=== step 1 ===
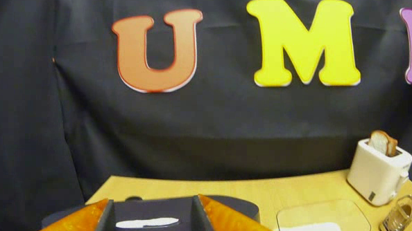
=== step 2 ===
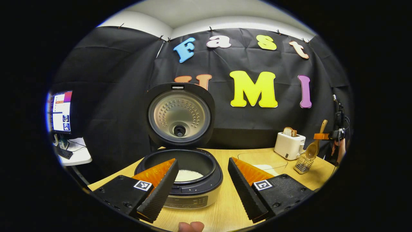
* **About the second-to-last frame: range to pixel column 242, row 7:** 550 millimetres
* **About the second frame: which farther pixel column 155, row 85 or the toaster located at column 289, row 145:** Pixel column 155, row 85
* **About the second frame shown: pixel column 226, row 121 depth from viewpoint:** 664 millimetres
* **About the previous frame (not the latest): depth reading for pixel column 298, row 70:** 564 millimetres
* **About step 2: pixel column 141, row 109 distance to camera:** 758 millimetres
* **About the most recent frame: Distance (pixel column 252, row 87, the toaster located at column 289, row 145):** 477 millimetres
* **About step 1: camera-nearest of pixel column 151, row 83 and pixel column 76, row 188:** Pixel column 151, row 83
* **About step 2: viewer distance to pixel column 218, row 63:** 667 millimetres
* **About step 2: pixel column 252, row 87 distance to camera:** 595 millimetres
